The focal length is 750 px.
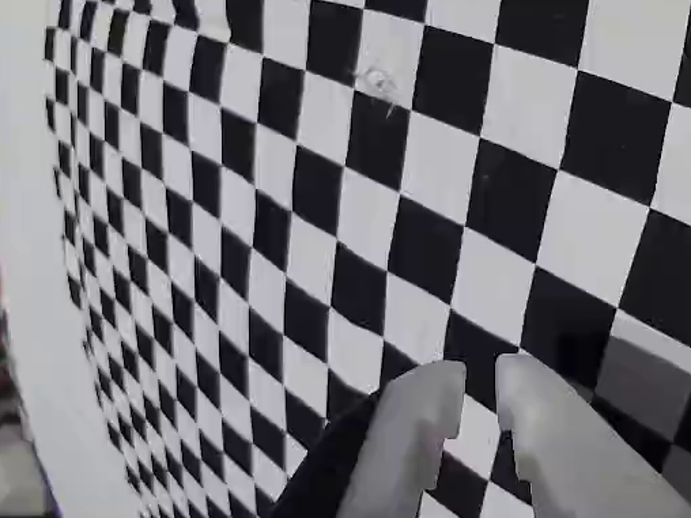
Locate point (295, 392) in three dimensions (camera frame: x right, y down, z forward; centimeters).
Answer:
(-1.6, 4.2, 23.3)

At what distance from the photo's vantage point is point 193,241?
26.4 centimetres

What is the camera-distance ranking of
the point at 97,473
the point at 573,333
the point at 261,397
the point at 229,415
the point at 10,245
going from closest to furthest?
the point at 573,333
the point at 261,397
the point at 229,415
the point at 97,473
the point at 10,245

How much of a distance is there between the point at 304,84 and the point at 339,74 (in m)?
0.01

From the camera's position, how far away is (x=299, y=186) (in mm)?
204

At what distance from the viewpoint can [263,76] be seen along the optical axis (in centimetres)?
20.6

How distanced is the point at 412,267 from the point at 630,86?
73 mm

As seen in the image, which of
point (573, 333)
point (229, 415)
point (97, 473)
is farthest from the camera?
point (97, 473)

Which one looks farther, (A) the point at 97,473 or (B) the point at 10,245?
(B) the point at 10,245

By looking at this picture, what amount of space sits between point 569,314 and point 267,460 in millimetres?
154

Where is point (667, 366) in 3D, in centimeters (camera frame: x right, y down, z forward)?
(6.0, 2.0, 12.8)

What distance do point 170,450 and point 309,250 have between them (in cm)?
18.5

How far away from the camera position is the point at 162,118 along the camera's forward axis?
261 mm

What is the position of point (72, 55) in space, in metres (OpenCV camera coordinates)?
(-0.139, -0.100, 0.332)

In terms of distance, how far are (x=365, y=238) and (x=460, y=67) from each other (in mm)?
54

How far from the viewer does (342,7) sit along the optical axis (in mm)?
174

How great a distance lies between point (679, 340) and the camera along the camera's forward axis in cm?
12.5

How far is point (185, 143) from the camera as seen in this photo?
0.25 m

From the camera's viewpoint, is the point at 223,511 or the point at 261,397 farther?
the point at 223,511

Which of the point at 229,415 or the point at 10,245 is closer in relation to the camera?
the point at 229,415

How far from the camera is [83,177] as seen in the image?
0.35 m

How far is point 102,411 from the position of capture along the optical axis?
429mm

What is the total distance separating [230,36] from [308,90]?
0.04 metres
